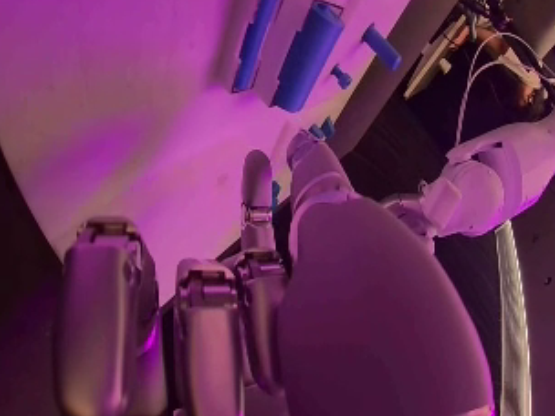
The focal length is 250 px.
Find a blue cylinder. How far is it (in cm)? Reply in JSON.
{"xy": [313, 44], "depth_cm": 12.4}
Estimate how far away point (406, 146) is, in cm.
203.1
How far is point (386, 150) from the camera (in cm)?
181.5
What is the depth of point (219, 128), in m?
0.16
